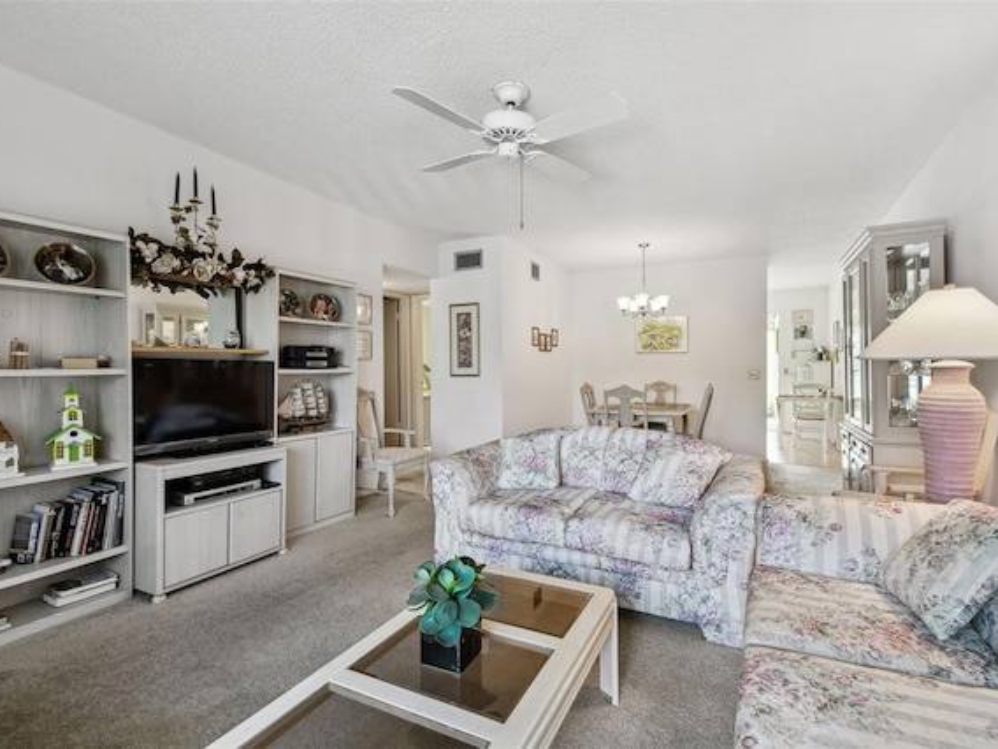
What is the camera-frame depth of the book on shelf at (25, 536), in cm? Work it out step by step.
Opposite edges: (31, 510), (22, 564)
Actual size across the view ~ 26.2 cm
Size in the image = sqrt((31 - 22)**2 + (564 - 510)**2) = 55 px
Focal length ~ 500 px
Depth = focal length * actual size / size in the image = 500 * 26.2 / 55 = 238.2 cm
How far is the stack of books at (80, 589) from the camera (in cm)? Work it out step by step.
Opposite edges: (42, 599), (118, 576)
Actual size across the view ~ 40.1 cm
Size in the image = sqrt((118 - 42)**2 + (599 - 576)**2) = 79 px
Depth = focal length * actual size / size in the image = 500 * 40.1 / 79 = 253.8 cm
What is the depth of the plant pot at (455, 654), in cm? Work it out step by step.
Opposite edges: (419, 648), (482, 648)
Actual size across the view ~ 18.5 cm
Size in the image = 482 - 419 = 63 px
Depth = focal length * actual size / size in the image = 500 * 18.5 / 63 = 146.8 cm
